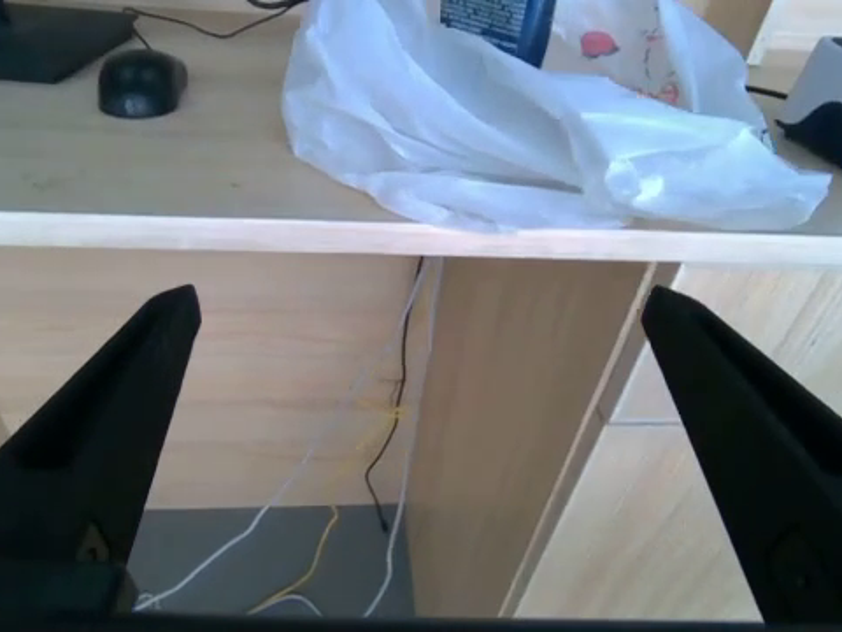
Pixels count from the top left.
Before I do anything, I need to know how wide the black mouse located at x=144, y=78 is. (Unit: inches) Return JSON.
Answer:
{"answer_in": 2.2}
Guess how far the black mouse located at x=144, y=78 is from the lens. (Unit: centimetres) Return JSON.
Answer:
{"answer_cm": 37.6}
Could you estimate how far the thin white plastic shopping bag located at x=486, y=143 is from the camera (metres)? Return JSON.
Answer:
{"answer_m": 0.264}
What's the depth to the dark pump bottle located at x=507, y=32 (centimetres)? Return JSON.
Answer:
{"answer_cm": 31.1}
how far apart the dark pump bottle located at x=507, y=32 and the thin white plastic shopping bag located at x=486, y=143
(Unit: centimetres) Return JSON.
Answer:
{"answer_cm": 9.4}
